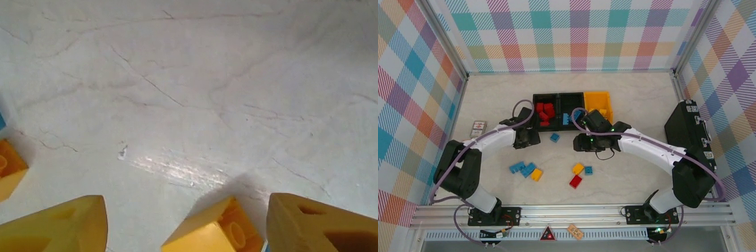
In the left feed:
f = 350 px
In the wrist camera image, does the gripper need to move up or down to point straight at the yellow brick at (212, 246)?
Down
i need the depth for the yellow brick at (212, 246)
6.8 inches
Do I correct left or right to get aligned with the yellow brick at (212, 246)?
Right
